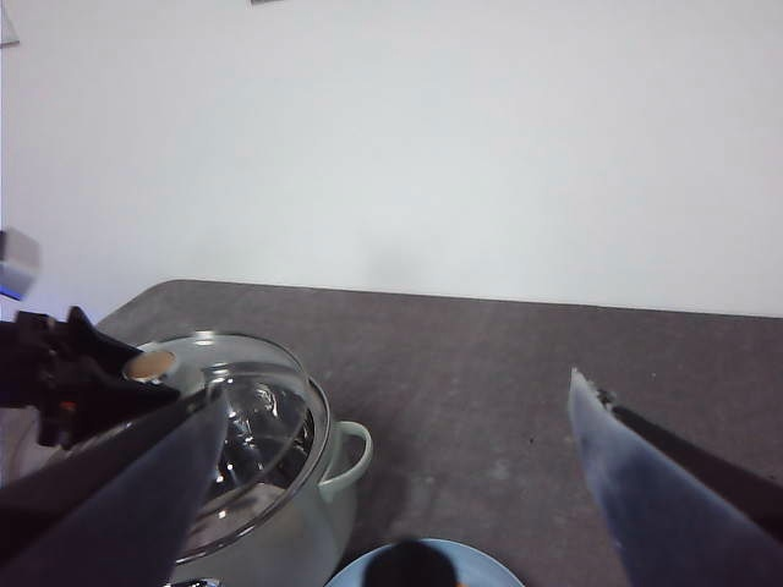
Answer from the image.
the plate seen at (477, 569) lateral displacement relative to the gripper ... Right: 0.065 m
the plate range from camera ... 0.463 m
